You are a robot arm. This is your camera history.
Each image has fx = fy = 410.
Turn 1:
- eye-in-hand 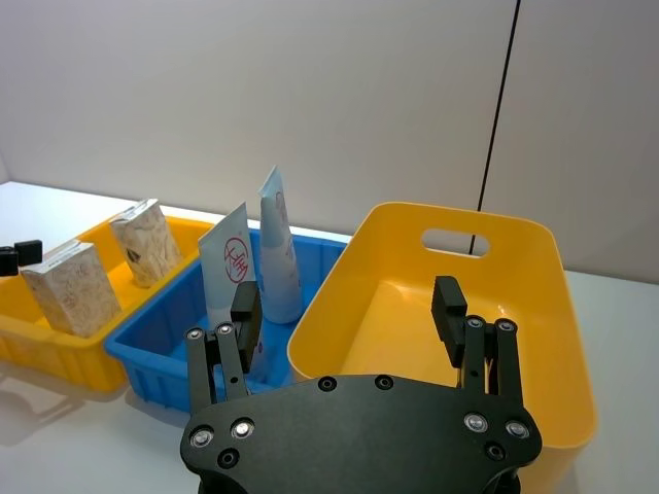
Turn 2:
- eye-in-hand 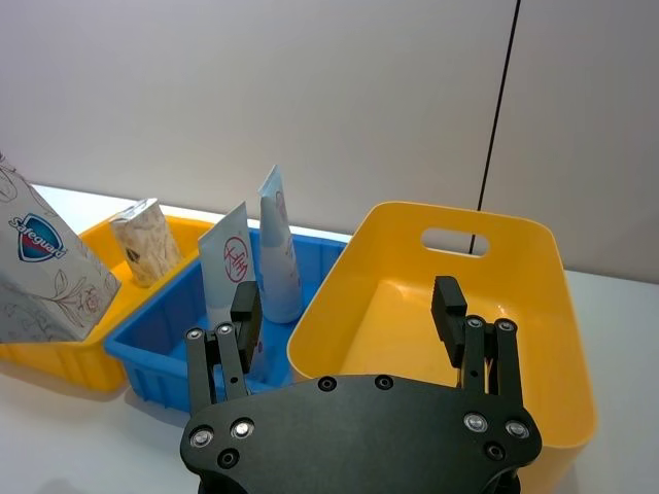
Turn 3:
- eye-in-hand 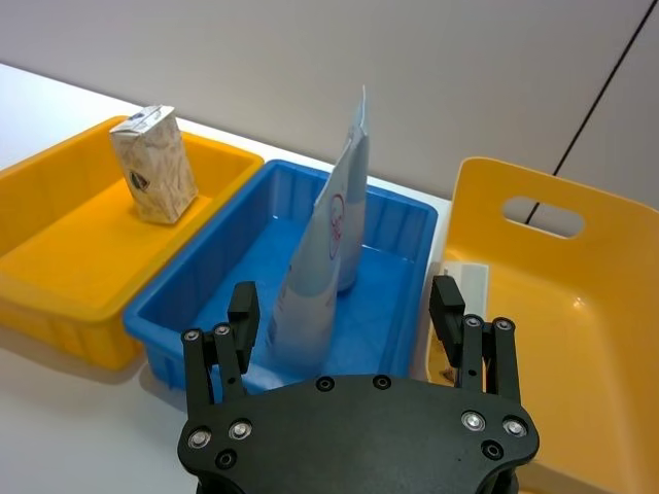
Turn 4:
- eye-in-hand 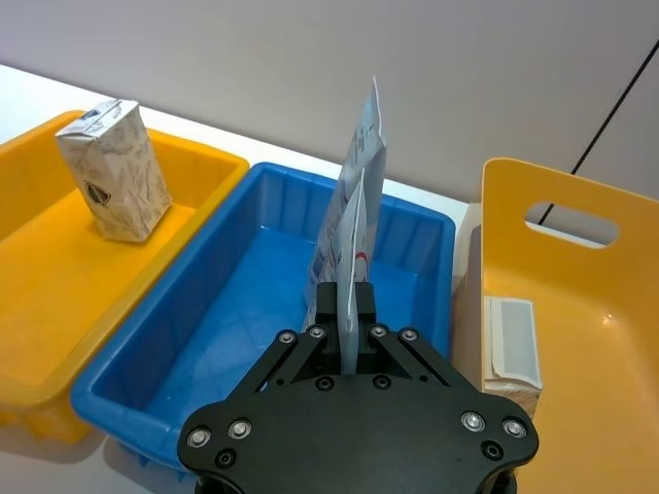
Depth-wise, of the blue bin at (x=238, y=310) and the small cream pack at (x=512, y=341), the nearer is the small cream pack.
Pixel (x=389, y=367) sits 6 in from the camera.
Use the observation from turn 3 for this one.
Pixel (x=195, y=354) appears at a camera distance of 6 in.
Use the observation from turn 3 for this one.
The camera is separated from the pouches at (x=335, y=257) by 9 in.
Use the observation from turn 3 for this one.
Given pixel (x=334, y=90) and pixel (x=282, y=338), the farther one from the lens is pixel (x=334, y=90).
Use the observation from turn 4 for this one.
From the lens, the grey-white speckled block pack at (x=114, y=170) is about 12 in away.
